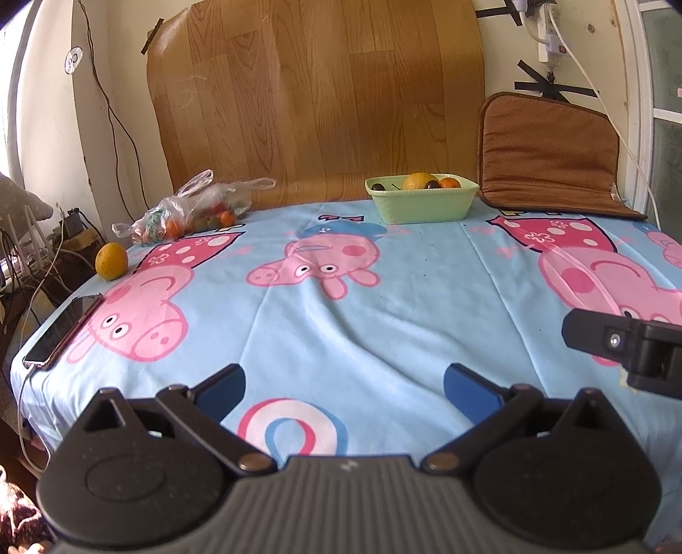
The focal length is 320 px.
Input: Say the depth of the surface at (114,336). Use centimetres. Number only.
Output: 29.6
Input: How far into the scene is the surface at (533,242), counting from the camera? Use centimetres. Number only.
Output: 36.7
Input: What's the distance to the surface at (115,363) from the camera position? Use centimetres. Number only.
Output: 25.5
